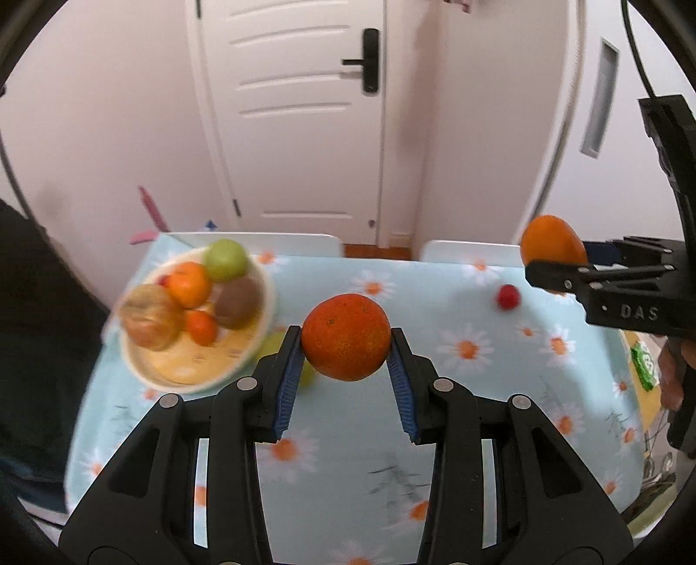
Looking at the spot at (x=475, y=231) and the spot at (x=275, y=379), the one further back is the spot at (x=475, y=231).
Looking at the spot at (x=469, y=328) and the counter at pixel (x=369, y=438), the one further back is the spot at (x=469, y=328).
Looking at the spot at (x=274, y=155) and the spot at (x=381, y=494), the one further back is the spot at (x=274, y=155).
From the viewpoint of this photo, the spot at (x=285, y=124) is 1010 mm away.
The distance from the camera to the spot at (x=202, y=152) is 1031 mm.
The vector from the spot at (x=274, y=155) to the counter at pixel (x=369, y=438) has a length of 1185 mm.
